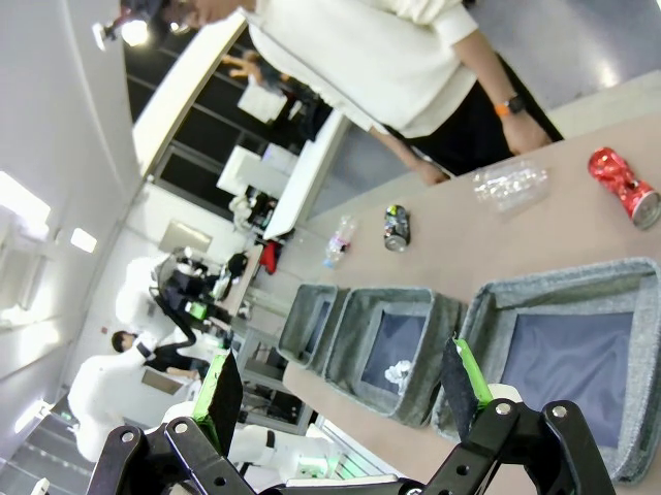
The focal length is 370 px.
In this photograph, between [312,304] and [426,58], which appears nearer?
[426,58]

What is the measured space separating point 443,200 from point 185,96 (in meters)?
5.062

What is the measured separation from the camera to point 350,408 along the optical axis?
77.7 centimetres

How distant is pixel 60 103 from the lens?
2.203 meters

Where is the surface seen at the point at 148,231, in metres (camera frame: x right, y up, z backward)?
(-2.982, 0.398, -5.821)

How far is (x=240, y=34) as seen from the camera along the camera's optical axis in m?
4.635

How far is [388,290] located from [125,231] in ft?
19.889

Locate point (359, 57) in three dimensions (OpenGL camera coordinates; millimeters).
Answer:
(64, 394, -681)

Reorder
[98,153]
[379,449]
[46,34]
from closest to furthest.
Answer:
1. [379,449]
2. [46,34]
3. [98,153]

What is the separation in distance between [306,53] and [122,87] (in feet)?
11.623

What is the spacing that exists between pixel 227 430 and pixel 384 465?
82.0 cm

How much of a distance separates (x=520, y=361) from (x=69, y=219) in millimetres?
4192

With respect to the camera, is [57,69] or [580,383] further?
[57,69]

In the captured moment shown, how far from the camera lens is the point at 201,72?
4.691m

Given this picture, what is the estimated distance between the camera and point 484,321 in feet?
1.655

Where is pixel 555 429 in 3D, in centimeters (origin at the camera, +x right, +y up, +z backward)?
(6.1, -4.7, -8.1)

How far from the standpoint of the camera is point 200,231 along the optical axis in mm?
6174

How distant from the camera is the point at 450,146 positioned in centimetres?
83.7

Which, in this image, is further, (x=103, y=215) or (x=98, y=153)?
(x=103, y=215)

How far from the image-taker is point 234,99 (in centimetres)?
533.1

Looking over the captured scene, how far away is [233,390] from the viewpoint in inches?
5.40

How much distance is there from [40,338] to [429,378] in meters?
4.435

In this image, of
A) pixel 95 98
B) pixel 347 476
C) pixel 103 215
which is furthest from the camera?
pixel 103 215
